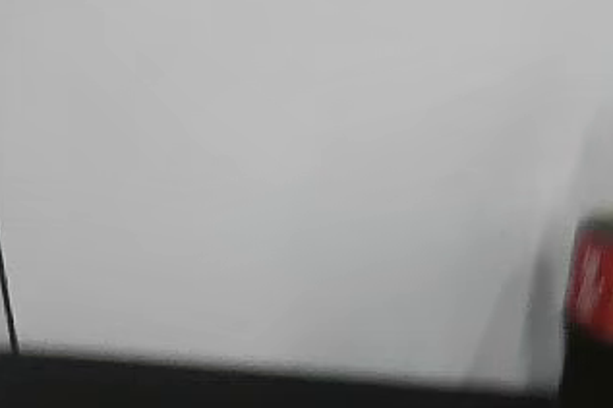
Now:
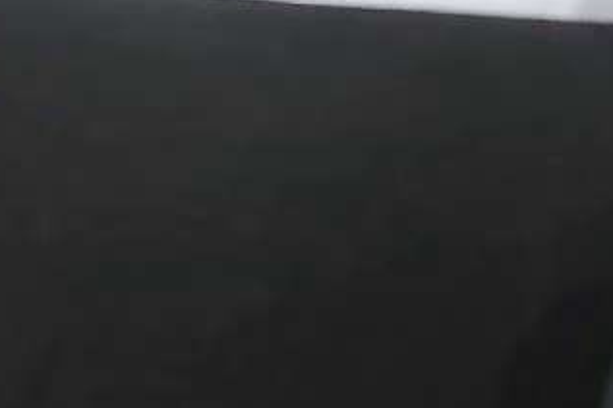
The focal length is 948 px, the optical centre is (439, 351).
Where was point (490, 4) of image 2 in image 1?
[417, 371]
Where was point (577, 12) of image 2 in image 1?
[463, 379]
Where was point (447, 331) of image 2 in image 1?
out of view
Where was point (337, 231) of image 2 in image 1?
out of view
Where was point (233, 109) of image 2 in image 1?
out of view
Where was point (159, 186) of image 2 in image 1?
out of view
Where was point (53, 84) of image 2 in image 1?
out of view
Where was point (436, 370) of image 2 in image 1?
out of view
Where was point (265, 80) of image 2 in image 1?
out of view
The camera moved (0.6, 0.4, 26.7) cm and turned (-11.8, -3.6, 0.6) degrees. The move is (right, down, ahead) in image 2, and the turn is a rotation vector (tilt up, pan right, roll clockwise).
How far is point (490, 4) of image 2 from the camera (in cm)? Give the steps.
In image 1: (417, 371)
Lens distortion: small
Corrected for the turn = (417, 371) rotated by (11.8, 3.6, -0.6) degrees = (476, 174)
Disparity in y = 174 − 4 = 170 px
Pixels from centre = 174 − 351 = -177 px
Depth = (focal length × move down − pixels from centre × move ahead) ÷ disparity = (948 × 0.4 − (-177) × 26.7) ÷ 170 = (379.2 − (-4725.9)) ÷ 170 = 5105.1 ÷ 170 = 30.0 cm
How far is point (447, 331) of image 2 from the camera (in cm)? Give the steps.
In image 1: out of view, so can't triangulate
Depth by eye ≈ 19.4 cm
